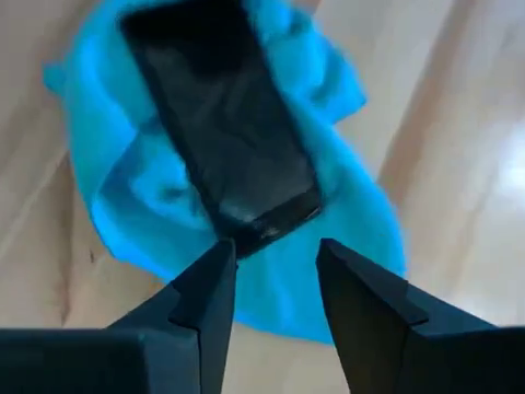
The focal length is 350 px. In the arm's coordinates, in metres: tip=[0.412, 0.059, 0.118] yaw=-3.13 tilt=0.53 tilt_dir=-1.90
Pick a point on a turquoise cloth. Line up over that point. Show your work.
Turquoise cloth: at (152, 226)
Spot straight below the gripper: (233, 250)
Gap right in the picture ≈ -0.048 m
Gap up in the picture ≈ 0.013 m
Picture right, in the arm's axes = (cos(yaw), sin(yaw)) = (cos(-3.13), sin(-3.13)) = (-1.000, -0.012)
Picture up, in the arm's axes = (-sin(yaw), cos(yaw)) = (0.012, -1.000)
Move = gap right × picture right + gap up × picture up = -0.048 × (-1.000, -0.012) + 0.013 × (0.012, -1.000) = (0.048, -0.012) m
New position = tip + move = (0.412, 0.059) + (0.048, -0.012) = (0.460, 0.047) m
Length of the move = √(0.048² + (-0.012)²) = 0.049 m
Lined up before moving (within 0.02 m)? 0.049 ≥ 0.02, so no
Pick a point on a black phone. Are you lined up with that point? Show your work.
Black phone: at (228, 120)
Spot straight below the gripper: (233, 250)
Gap right in the picture ≈ -0.009 m
Gap up in the picture ≈ 0.073 m
Picture right, in the arm's axes = (cos(yaw), sin(yaw)) = (cos(-3.13), sin(-3.13)) = (-1.000, -0.012)
Picture up, in the arm's axes = (-sin(yaw), cos(yaw)) = (0.012, -1.000)
Move = gap right × picture right + gap up × picture up = -0.009 × (-1.000, -0.012) + 0.073 × (0.012, -1.000) = (0.010, -0.073) m
New position = tip + move = (0.412, 0.059) + (0.010, -0.073) = (0.422, -0.014) m
Length of the move = √(0.010² + (-0.073)²) = 0.074 m
Lined up (within 0.02 m)? 0.074 ≥ 0.02, so no
